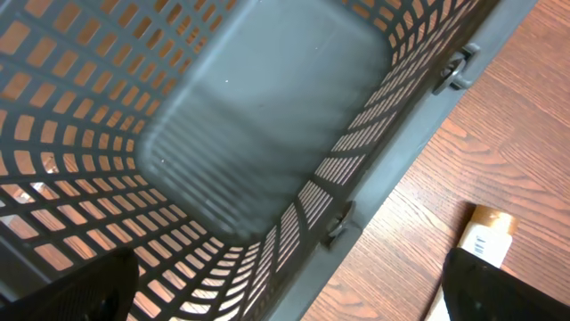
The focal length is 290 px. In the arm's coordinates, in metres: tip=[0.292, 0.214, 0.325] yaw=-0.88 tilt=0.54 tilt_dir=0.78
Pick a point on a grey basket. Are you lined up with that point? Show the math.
Grey basket: pixel (267, 134)
Where the gripper would land: (298, 203)
Error right in the image ~ -0.044 m
Error up in the image ~ 0.099 m
Image right, in the arm's axes = (cos(yaw), sin(yaw)) = (cos(-0.88), sin(-0.88)) = (0.637, -0.771)
Image up, in the arm's axes = (-sin(yaw), cos(yaw)) = (0.771, 0.637)
Move = error right * image right + error up * image up = -0.044 * (0.637, -0.771) + 0.099 * (0.771, 0.637) = (0.048, 0.097) m
New position = tip + move = (0.292, 0.214) + (0.048, 0.097) = (0.340, 0.311) m
Distance to move = sqrt(0.048**2 + 0.097**2) = 0.108 m
Lined up (within 0.02 m)? 0.108 >= 0.02, so no
